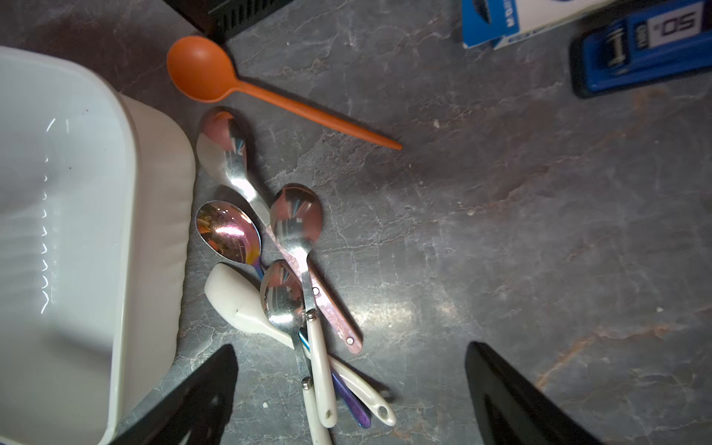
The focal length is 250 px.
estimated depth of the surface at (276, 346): 0.218 metres
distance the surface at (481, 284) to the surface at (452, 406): 0.098 metres
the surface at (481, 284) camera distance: 0.189 metres
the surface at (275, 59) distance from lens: 0.190 metres
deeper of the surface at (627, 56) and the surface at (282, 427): the surface at (282, 427)
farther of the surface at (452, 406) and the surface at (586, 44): the surface at (452, 406)
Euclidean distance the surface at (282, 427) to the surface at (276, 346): 0.072 metres
